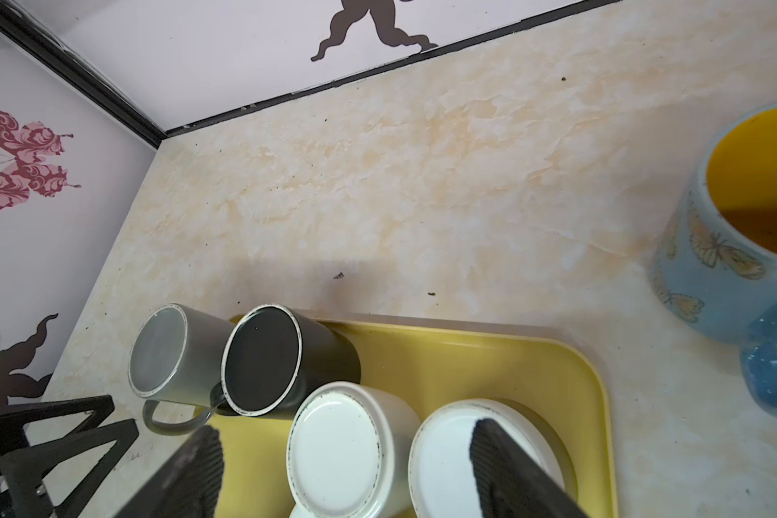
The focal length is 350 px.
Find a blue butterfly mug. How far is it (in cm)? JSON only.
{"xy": [753, 265], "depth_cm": 15.2}
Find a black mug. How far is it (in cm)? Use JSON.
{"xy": [285, 355], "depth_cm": 25.9}
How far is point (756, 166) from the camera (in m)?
0.187
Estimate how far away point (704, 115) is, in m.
0.279
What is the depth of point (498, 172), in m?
0.345
